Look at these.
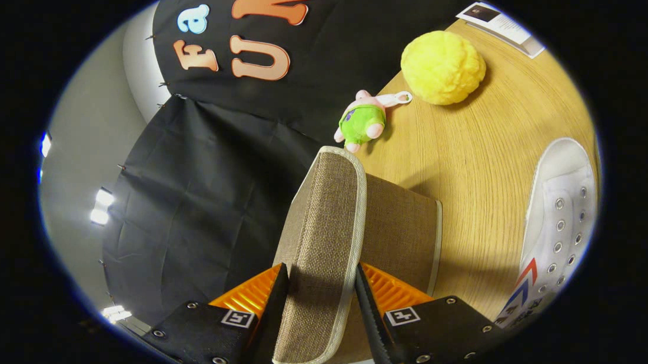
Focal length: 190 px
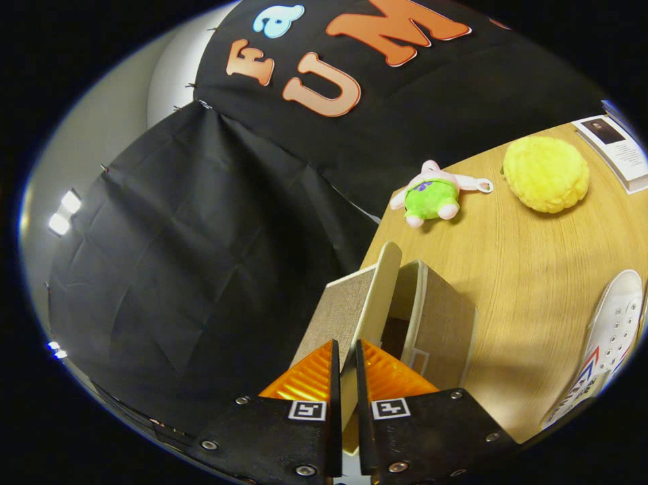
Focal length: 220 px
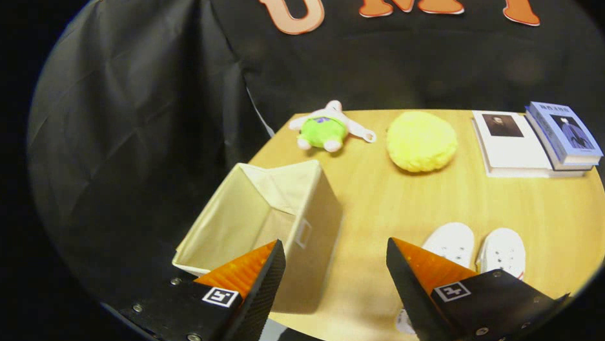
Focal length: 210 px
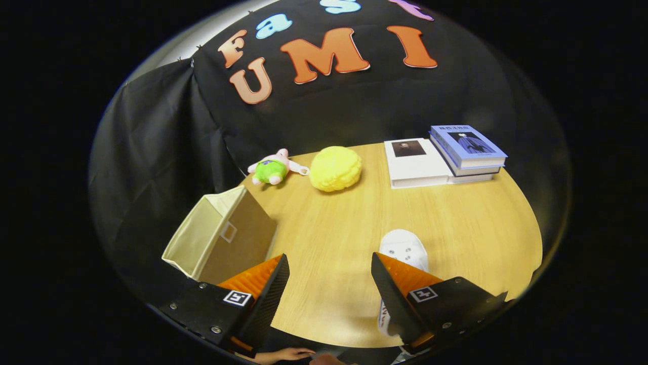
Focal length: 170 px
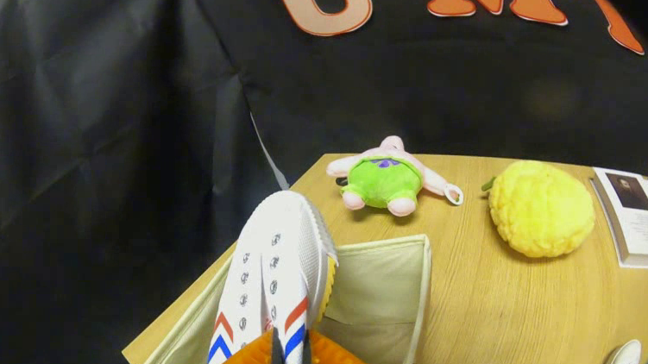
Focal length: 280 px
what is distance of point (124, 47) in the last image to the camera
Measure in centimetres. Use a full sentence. From where the picture was taken, point (124, 47) in the last image is about 62 centimeters away.
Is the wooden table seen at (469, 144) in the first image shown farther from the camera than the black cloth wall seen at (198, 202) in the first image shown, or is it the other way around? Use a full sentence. For the wooden table seen at (469, 144) in the first image shown versus the black cloth wall seen at (198, 202) in the first image shown, the deeper object is the black cloth wall.
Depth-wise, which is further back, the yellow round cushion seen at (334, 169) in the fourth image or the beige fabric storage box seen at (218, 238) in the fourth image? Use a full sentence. Ranking the yellow round cushion seen at (334, 169) in the fourth image and the beige fabric storage box seen at (218, 238) in the fourth image by depth, the farther comes out as the yellow round cushion.
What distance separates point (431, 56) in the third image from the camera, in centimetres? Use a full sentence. Point (431, 56) in the third image sits 51 centimeters from the camera.
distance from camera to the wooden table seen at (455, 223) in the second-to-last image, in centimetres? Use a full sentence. The wooden table seen at (455, 223) in the second-to-last image sits 27 centimeters from the camera.
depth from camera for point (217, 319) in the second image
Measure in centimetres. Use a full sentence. Measured from the camera, point (217, 319) in the second image is 79 centimeters away.
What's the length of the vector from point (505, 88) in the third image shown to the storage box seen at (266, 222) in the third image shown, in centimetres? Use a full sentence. The direct distance between point (505, 88) in the third image shown and the storage box seen at (266, 222) in the third image shown works out to 89 centimeters.
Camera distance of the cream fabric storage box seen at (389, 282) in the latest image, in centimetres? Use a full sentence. The range from the camera to the cream fabric storage box seen at (389, 282) in the latest image is 24 centimeters.
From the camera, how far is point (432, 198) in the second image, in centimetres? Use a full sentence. The depth of point (432, 198) in the second image is 43 centimeters.
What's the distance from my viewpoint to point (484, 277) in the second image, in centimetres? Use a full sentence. Point (484, 277) in the second image sits 30 centimeters from the camera.
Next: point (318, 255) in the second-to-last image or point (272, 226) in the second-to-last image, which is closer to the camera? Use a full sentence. Comparing how far point (318, 255) in the second-to-last image and point (272, 226) in the second-to-last image are from the camera, the nearer is point (318, 255) in the second-to-last image.
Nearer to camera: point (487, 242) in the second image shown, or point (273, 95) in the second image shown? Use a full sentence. The nearer to the camera, of point (487, 242) in the second image shown and point (273, 95) in the second image shown, is point (487, 242) in the second image shown.
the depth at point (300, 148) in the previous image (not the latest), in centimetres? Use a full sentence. Point (300, 148) in the previous image (not the latest) lies at roughly 91 centimeters from the camera.
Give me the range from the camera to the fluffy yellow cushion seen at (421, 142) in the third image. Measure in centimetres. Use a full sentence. The camera's distance to the fluffy yellow cushion seen at (421, 142) in the third image comes out to 37 centimeters.
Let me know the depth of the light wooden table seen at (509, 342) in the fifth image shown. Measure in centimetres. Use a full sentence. From the lens, the light wooden table seen at (509, 342) in the fifth image shown is about 22 centimeters away.
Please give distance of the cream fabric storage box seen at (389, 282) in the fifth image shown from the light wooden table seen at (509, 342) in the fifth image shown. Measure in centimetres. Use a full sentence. Between the cream fabric storage box seen at (389, 282) in the fifth image shown and the light wooden table seen at (509, 342) in the fifth image shown, the distance is 19 centimeters.
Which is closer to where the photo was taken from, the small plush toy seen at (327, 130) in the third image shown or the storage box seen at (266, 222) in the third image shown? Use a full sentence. The nearer to the camera, of the small plush toy seen at (327, 130) in the third image shown and the storage box seen at (266, 222) in the third image shown, is the storage box.
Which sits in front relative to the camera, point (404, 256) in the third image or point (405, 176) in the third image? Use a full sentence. Between point (404, 256) in the third image and point (405, 176) in the third image, the one that comes first in depth is point (404, 256) in the third image.
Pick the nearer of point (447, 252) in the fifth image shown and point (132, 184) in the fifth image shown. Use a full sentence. Between point (132, 184) in the fifth image shown and point (447, 252) in the fifth image shown, the nearer to the camera turns out to be point (447, 252) in the fifth image shown.
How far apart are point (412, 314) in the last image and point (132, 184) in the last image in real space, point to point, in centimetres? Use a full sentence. The 3D distance between point (412, 314) in the last image and point (132, 184) in the last image comes to 80 centimeters.
